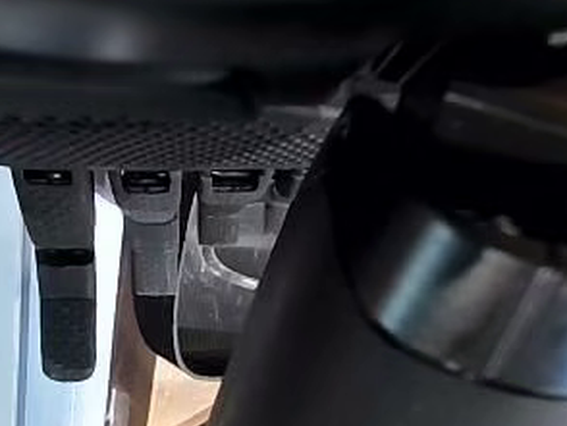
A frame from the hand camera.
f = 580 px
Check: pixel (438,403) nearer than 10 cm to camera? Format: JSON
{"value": true}
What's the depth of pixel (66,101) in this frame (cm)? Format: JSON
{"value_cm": 6.6}
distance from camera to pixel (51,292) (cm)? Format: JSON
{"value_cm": 16.1}
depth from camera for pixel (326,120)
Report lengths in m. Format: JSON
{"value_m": 0.080}
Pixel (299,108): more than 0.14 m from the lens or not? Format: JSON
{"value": false}
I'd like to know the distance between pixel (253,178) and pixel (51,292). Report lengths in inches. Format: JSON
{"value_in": 3.3}
